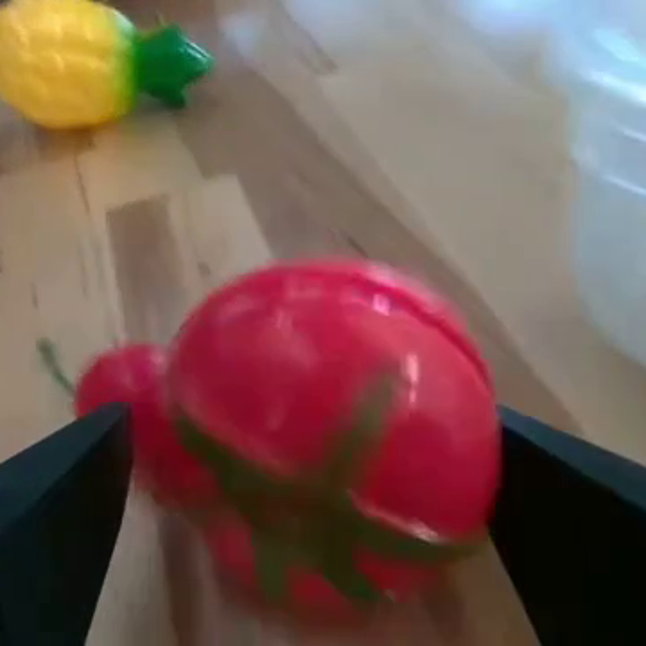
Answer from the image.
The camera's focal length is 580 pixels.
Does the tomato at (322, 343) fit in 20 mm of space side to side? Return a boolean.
False

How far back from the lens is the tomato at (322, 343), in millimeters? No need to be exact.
81

